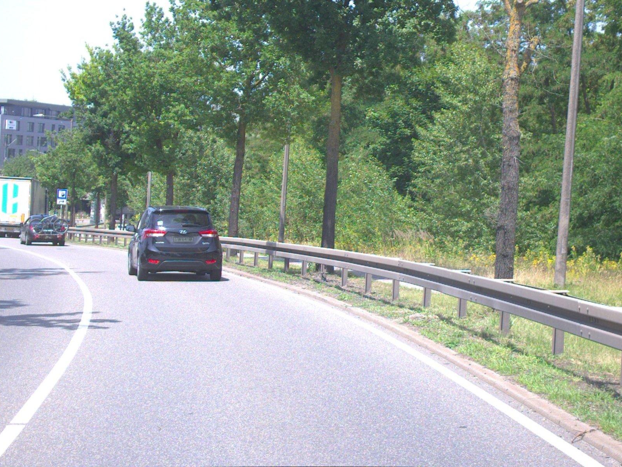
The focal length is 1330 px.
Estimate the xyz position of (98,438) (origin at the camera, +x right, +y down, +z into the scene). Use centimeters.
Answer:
(-142, 137, 895)

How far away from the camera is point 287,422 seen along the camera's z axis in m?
9.62

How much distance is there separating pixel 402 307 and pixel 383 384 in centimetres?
725

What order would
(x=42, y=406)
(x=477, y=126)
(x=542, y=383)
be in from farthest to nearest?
1. (x=477, y=126)
2. (x=542, y=383)
3. (x=42, y=406)

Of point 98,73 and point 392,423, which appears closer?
point 392,423

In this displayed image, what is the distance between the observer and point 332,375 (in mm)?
12362

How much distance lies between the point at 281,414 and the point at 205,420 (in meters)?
0.63

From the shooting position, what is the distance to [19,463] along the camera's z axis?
820cm

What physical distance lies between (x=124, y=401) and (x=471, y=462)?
3.52 meters

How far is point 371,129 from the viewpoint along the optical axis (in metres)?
68.9

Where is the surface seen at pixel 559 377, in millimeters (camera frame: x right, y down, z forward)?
(2131, 1226, 11435)

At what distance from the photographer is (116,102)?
2106 inches

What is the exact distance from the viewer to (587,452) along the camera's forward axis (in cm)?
863

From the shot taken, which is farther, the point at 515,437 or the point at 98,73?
the point at 98,73

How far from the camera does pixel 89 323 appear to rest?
17592mm

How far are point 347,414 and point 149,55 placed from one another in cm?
4360

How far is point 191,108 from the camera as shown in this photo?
1965 inches

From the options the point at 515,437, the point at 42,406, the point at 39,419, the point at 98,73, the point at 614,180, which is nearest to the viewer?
the point at 515,437

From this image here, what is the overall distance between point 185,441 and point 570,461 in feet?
8.34

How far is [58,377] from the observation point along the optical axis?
478 inches

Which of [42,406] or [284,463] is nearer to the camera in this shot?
[284,463]

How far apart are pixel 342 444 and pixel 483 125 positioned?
1337 inches

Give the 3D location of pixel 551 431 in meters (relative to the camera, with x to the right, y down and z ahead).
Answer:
(1.70, 1.38, 9.41)
